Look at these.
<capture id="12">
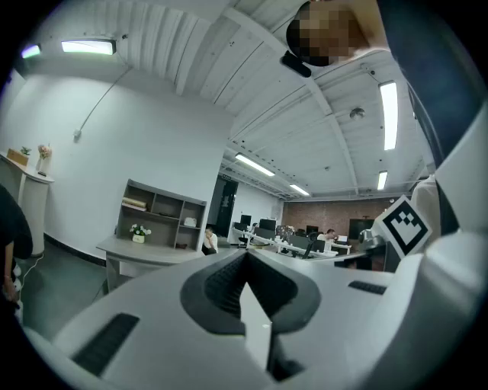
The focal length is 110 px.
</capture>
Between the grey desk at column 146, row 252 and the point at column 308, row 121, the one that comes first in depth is the grey desk at column 146, row 252.
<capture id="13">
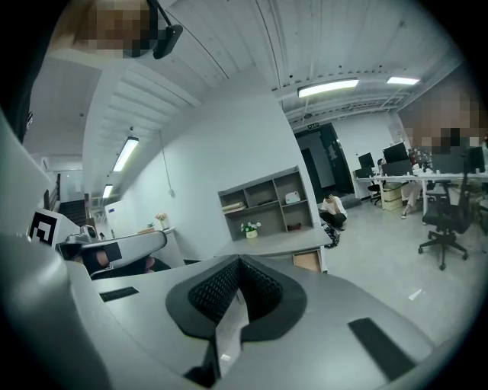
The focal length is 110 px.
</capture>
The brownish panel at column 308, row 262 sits 0.70 m from the camera.
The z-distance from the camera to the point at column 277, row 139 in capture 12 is 2.11 m.
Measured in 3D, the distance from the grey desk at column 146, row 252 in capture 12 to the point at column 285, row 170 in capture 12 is 3.62 m.
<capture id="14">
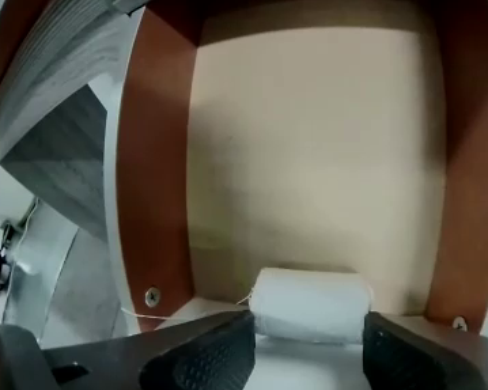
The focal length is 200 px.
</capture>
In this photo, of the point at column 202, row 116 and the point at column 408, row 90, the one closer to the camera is the point at column 408, row 90.
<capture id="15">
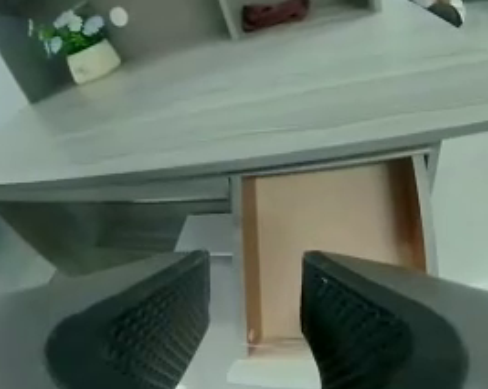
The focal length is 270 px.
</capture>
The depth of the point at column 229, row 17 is 0.39 m.
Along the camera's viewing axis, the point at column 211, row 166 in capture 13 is 1.36 m out.
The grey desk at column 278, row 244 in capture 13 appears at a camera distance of 0.86 m.
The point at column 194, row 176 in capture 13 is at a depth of 1.47 m.
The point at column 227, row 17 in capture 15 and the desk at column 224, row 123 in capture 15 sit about 0.27 m from each other.
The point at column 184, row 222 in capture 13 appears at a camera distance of 1.63 m.
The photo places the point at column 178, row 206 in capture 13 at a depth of 1.65 m.
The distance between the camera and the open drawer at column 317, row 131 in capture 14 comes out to 0.12 m.
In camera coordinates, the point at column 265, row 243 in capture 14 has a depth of 0.14 m.
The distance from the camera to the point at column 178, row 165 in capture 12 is 1.20 m.
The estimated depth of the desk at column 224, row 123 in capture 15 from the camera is 0.25 m.
